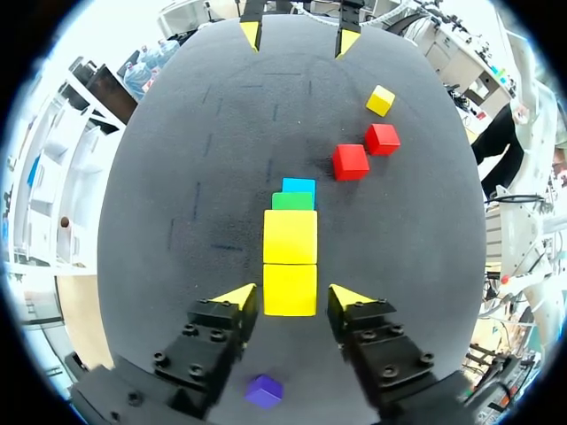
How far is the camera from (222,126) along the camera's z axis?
218 mm

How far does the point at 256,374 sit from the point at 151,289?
0.172 m

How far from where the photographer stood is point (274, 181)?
8.07 inches

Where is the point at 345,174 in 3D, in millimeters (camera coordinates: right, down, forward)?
(56, -44, 188)

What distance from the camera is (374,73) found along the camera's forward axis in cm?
24.6

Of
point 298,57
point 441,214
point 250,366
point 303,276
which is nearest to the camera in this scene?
point 303,276

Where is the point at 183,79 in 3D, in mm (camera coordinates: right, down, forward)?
(-210, -267, 242)

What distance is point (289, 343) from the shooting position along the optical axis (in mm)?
174

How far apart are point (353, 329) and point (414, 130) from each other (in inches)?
11.48

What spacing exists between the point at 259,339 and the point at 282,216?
15.6 cm

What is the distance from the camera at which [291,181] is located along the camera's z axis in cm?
17.4

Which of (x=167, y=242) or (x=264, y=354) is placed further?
(x=167, y=242)

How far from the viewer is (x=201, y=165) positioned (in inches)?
8.20

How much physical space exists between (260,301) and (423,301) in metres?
0.205

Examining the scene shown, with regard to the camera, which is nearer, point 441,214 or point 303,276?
point 303,276

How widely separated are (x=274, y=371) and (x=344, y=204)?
21.8cm

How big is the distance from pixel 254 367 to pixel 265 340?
4.7cm

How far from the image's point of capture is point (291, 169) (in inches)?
8.17

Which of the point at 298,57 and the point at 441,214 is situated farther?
the point at 298,57

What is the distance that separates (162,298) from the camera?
17.8 cm

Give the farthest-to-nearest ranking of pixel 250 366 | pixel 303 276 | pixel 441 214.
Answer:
pixel 441 214, pixel 250 366, pixel 303 276

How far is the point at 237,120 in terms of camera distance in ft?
0.721

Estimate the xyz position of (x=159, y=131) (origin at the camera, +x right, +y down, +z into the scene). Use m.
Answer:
(-0.211, -0.136, 0.219)
